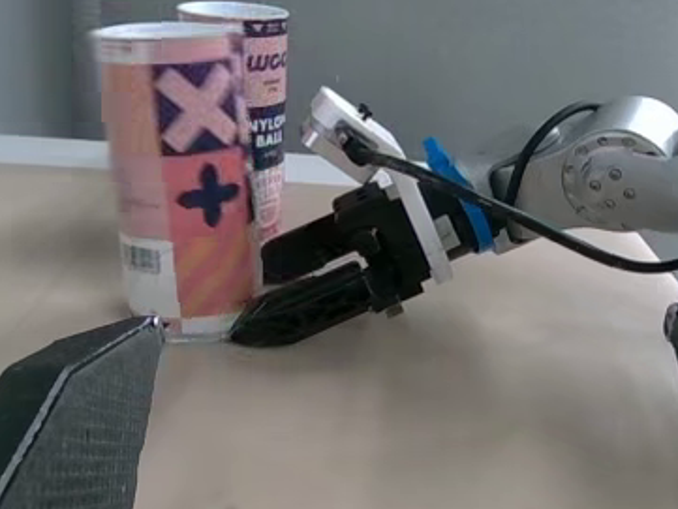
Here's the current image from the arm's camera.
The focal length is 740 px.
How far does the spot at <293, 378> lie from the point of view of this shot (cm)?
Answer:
33 centimeters
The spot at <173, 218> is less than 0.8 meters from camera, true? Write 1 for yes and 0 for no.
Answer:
1
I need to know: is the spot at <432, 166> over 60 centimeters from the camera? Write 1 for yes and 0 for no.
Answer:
0
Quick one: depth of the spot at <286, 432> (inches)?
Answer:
12 inches
